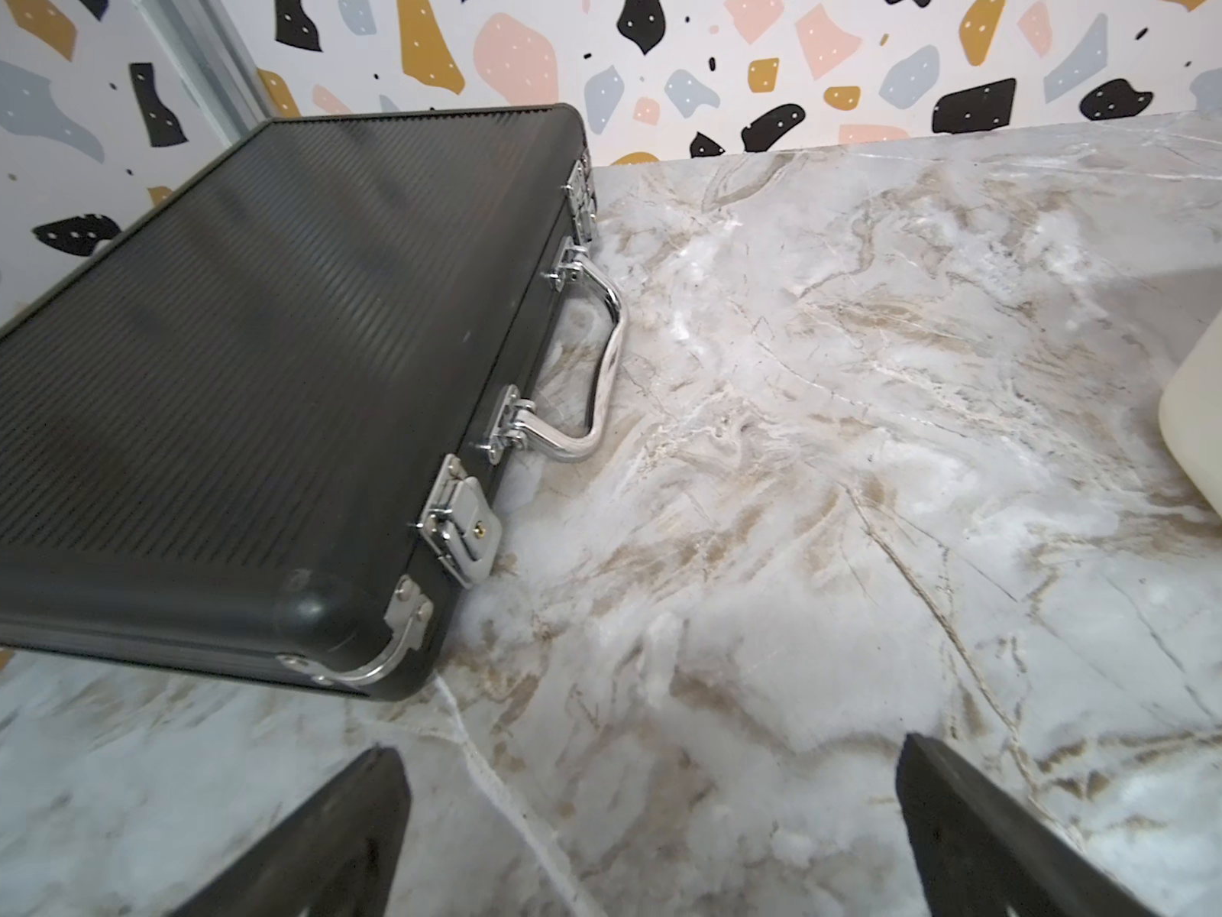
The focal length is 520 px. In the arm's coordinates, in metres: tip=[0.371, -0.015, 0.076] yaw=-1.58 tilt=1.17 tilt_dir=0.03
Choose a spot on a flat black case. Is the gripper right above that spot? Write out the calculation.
Flat black case: at (228, 381)
Spot straight below the gripper: (673, 830)
Offset right in the image ≈ -0.149 m
Offset up in the image ≈ 0.117 m
Image right, in the arm's axes = (cos(yaw), sin(yaw)) = (cos(-1.58), sin(-1.58)) = (-0.009, -1.000)
Image up, in the arm's axes = (-sin(yaw), cos(yaw)) = (1.000, -0.009)
Move = offset right * image right + offset up * image up = -0.149 * (-0.009, -1.000) + 0.117 * (1.000, -0.009) = (0.118, 0.148) m
Goal = tip + move = (0.371, -0.015) + (0.118, 0.148) = (0.489, 0.133) m
Length of the move = sqrt(0.118^2 + 0.148^2) = 0.189 m
Lined up (within 0.02 m)? 0.189 >= 0.02, so no
